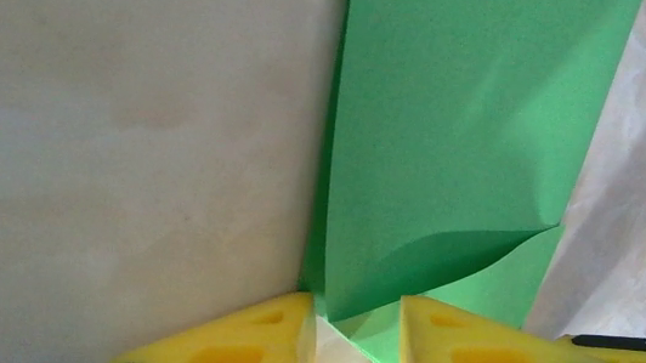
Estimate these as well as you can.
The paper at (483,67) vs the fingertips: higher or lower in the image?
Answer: higher
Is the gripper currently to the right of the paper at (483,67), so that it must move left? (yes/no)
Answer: no
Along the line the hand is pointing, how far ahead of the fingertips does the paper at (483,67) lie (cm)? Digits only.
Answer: 2.8
